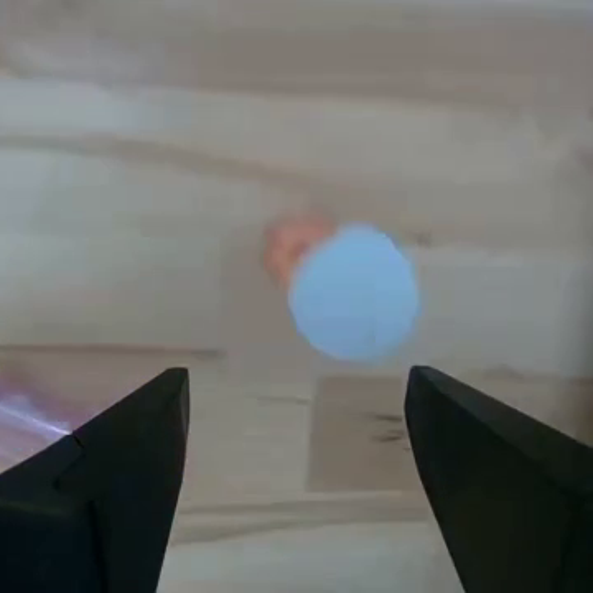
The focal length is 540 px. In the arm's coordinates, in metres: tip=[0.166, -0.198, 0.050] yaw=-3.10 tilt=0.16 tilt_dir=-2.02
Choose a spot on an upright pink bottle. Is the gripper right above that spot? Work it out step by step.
Upright pink bottle: at (351, 292)
Where the gripper would land: (268, 316)
Error right in the image ≈ 0.010 m
Error up in the image ≈ 0.020 m
Image right, in the arm's axes = (cos(yaw), sin(yaw)) = (cos(-3.10), sin(-3.10)) = (-0.999, -0.042)
Image up, in the arm's axes = (-sin(yaw), cos(yaw)) = (0.042, -0.999)
Move = error right × image right + error up × image up = 0.010 × (-0.999, -0.042) + 0.020 × (0.042, -0.999) = (-0.009, -0.020) m
Target = tip + move = (0.166, -0.198) + (-0.009, -0.020) = (0.157, -0.218) m
Length of the move = √((-0.009)² + (-0.020)²) = 0.022 m
Lined up (within 0.02 m)? 0.022 ≥ 0.02, so no
